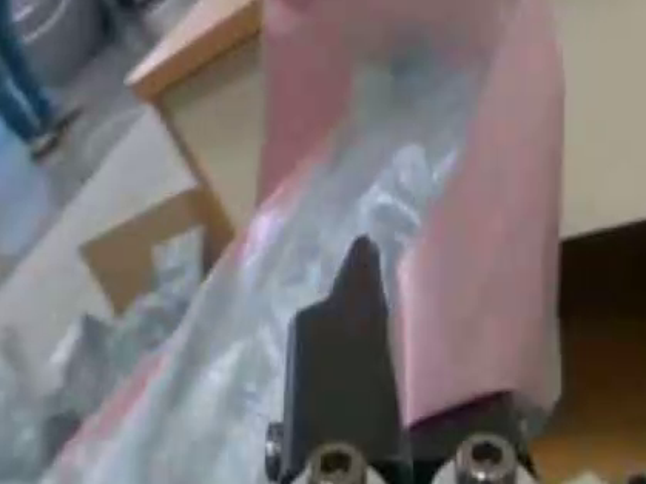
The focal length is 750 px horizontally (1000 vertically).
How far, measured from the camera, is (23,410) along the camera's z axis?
3.124 feet

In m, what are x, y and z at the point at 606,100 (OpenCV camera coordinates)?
(0.140, -0.052, 0.370)

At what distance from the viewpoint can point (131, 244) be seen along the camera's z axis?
1.189m

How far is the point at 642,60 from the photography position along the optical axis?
35.1 centimetres

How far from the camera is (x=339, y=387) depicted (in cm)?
11.3

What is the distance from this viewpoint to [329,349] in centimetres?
12.0

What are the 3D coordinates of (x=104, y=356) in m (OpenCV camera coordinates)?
(-0.338, 0.133, 1.167)

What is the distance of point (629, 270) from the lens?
69.9 centimetres

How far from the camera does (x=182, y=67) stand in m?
0.464

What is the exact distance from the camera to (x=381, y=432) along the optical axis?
105 millimetres

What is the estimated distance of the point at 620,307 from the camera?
0.679 meters
